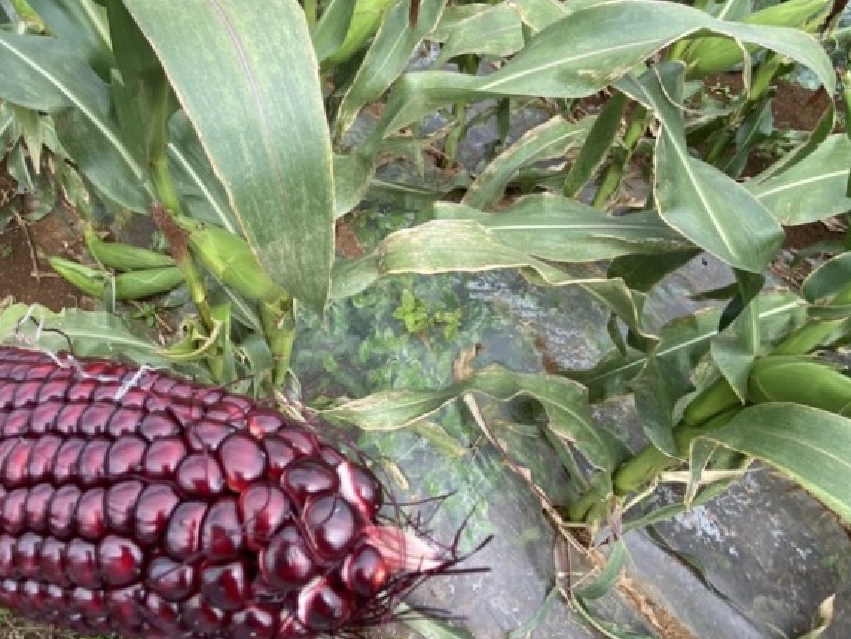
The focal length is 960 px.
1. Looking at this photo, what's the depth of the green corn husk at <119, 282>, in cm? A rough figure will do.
91
